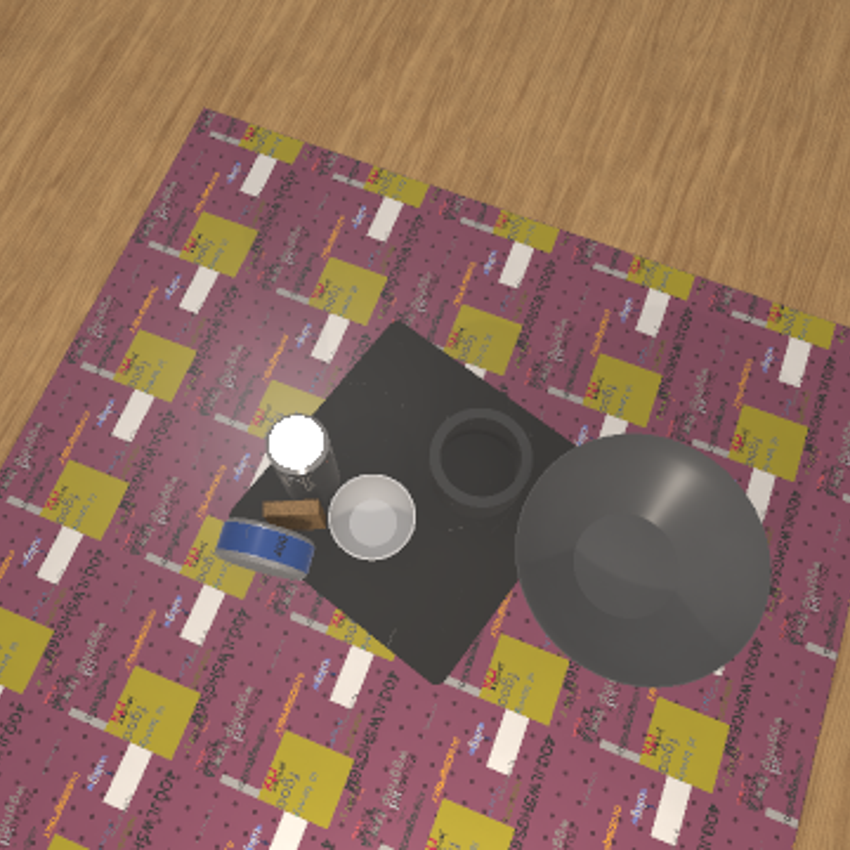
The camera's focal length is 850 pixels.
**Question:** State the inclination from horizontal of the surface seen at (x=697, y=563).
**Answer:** about 39 degrees

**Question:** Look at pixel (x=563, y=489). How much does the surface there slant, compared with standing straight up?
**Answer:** about 46 degrees

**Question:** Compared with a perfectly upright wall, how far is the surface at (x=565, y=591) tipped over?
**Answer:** about 51 degrees

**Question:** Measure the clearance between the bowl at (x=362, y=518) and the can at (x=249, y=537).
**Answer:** about 19 millimeters

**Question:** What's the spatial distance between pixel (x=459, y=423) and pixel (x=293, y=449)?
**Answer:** about 174 millimeters

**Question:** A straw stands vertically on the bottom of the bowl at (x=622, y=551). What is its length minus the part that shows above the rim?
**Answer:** about 59 millimeters

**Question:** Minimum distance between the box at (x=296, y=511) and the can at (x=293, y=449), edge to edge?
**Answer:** about 8 millimeters

